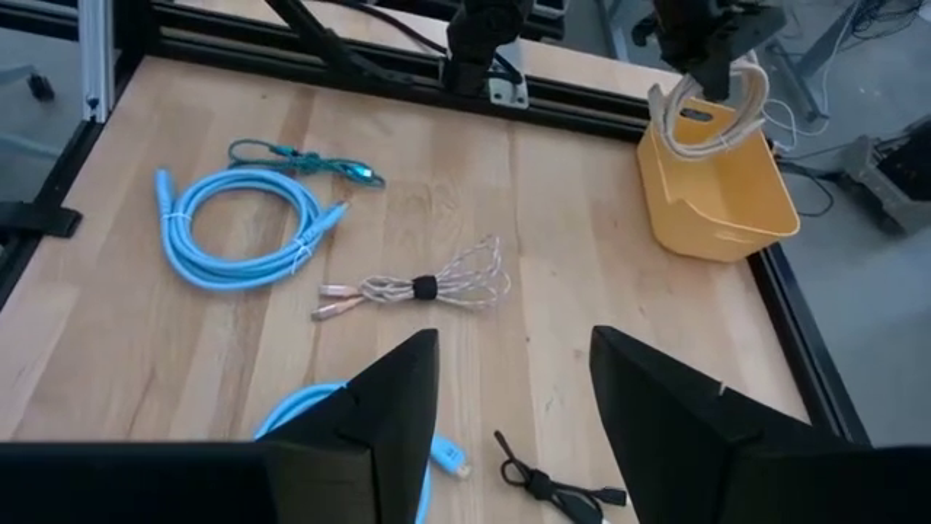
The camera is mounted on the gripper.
Q1. Does the blue coil near column 233, row 226 appear on the left or right relative to the tool tip? Tell me briefly.
A1. I'd say left.

Q2. How far ahead of your fingertips is the blue coil near column 233, row 226, counting only the way the gripper faces, in millimeters? Tell me briefly.
A2. About 322 mm, forward only.

